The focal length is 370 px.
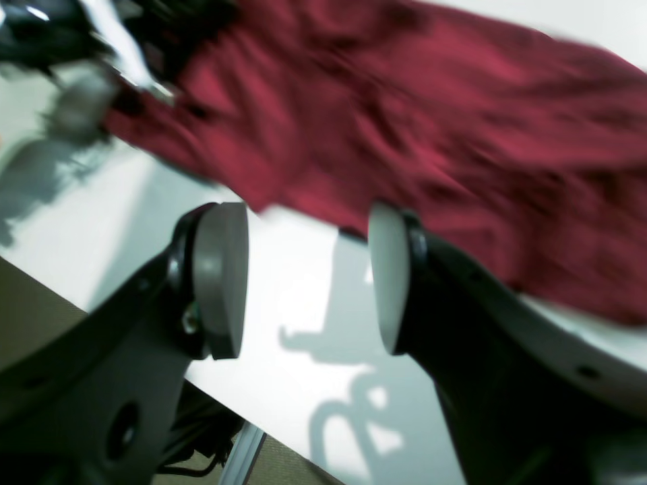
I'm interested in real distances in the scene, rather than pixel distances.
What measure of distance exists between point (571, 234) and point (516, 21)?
0.534ft

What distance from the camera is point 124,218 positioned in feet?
0.947

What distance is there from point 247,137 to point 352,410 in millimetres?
209

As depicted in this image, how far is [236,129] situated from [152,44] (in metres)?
0.094

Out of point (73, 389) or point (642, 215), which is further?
point (642, 215)

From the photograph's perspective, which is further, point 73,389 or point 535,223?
point 535,223

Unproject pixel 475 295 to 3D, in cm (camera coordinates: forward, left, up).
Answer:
(7.3, -2.9, -1.0)

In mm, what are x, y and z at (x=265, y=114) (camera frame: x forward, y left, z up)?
(274, 43, 95)

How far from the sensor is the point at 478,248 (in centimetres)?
24.1

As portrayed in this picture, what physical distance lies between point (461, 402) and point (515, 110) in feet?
0.768

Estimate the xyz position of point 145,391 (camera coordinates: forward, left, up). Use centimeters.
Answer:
(7.1, 3.5, -2.9)

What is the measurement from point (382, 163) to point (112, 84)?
0.241 meters

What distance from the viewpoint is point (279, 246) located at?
0.269 m

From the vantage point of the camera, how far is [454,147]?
0.251 meters

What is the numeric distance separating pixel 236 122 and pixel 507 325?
26.1 cm

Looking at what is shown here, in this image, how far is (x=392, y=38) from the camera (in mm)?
274

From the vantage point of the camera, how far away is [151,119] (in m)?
0.296

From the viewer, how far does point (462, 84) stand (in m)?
0.260

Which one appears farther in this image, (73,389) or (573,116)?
(573,116)

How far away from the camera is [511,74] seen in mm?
258

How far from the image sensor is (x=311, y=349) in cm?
25.4
